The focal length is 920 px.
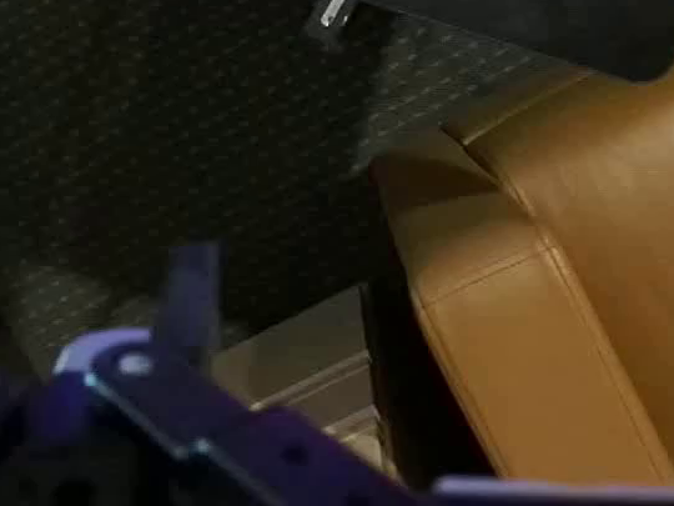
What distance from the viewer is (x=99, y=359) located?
0.381ft

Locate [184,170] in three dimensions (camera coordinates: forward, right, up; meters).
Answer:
(1.282, -0.216, 0.117)

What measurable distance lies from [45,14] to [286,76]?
1.128 feet

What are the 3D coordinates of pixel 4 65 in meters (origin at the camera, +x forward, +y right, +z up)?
(1.249, -0.465, 0.261)

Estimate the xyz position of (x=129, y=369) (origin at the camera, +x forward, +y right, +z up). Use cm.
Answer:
(11.4, -2.6, -1.4)

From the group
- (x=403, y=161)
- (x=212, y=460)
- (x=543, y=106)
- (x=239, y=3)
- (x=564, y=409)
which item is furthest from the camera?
(x=239, y=3)

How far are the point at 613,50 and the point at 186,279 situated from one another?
43.8cm

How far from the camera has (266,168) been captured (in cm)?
128.1

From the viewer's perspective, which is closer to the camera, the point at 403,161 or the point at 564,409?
the point at 564,409

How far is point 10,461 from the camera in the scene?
0.353ft

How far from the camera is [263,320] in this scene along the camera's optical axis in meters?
1.33

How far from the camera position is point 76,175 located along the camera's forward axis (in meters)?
1.29

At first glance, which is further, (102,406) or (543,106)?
(543,106)

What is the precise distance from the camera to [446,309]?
1.876 ft

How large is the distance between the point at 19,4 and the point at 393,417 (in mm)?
777

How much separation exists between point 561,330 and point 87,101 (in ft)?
2.89

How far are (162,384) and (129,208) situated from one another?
3.997 ft

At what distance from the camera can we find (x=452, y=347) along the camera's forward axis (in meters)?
0.58

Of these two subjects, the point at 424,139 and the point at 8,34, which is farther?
the point at 8,34

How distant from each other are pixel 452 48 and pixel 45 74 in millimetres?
565

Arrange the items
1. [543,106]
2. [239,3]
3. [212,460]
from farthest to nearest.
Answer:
[239,3] > [543,106] > [212,460]

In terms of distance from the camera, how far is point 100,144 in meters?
1.27

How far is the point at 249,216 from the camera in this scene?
1.30 meters
